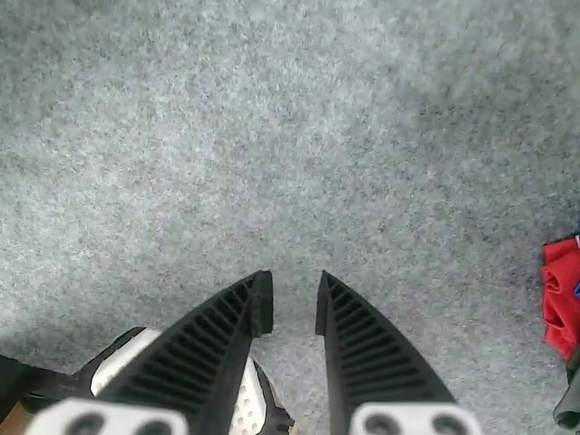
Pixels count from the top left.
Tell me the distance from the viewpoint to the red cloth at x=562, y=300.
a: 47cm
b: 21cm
b: 21cm
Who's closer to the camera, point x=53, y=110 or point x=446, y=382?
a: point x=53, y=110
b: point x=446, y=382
a: point x=53, y=110
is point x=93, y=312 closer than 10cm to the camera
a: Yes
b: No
b: No
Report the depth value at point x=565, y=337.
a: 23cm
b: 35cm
a: 23cm
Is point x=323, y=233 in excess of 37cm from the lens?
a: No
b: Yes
a: No
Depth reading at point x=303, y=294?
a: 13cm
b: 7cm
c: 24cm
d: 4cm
c: 24cm
